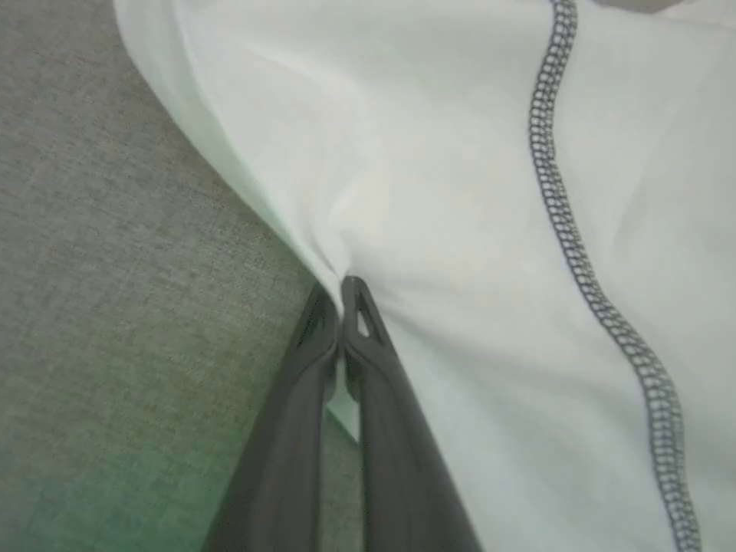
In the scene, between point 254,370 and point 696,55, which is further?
point 696,55

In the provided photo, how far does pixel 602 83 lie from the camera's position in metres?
0.131

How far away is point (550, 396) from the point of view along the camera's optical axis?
11.4 cm

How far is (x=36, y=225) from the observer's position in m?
0.086

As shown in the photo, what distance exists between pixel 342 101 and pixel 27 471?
12.4cm

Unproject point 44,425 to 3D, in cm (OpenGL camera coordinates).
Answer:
(-7.5, -3.5, -7.8)

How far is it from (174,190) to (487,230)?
0.091 meters

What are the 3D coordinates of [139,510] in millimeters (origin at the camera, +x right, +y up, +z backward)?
(-52, -54, -80)

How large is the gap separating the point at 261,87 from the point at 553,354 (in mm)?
116

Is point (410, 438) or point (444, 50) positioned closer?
point (410, 438)

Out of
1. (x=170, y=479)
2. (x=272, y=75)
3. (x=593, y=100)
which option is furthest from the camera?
(x=593, y=100)

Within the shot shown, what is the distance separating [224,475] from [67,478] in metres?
0.035

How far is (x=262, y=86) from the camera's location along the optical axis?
0.105 meters

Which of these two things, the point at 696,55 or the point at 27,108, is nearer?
the point at 27,108

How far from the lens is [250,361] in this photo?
3.63 inches

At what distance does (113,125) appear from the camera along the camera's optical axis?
0.319 feet

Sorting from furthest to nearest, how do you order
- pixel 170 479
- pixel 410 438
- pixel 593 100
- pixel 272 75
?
1. pixel 593 100
2. pixel 272 75
3. pixel 170 479
4. pixel 410 438

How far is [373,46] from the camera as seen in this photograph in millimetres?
112

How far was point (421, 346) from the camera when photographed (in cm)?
10.5

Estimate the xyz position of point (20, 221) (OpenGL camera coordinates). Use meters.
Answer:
(-0.090, 0.014, -0.086)

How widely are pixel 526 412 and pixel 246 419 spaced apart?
7.8 centimetres

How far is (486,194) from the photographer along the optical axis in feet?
0.388

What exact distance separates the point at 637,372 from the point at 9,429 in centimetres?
16.7
